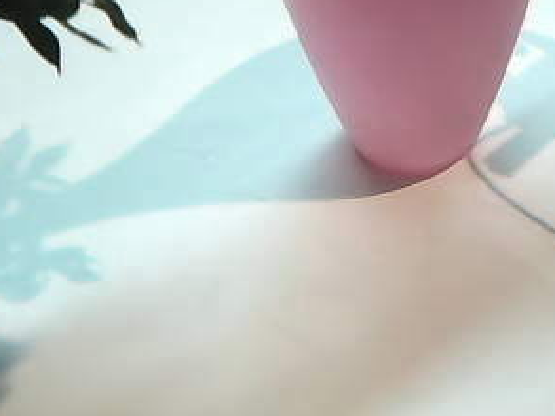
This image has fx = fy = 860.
camera depth of the spot at <348, 230> (centimetres) = 47.7
the spot at <388, 73> range from camera (centimetres) = 41.7
depth offset the spot at <335, 160> relative to the spot at <337, 69> (centimetres) = 8.6
the spot at <500, 310> depth value (centimetres) = 44.0
measured depth of the spot at <206, 230> (centimetres) = 47.9
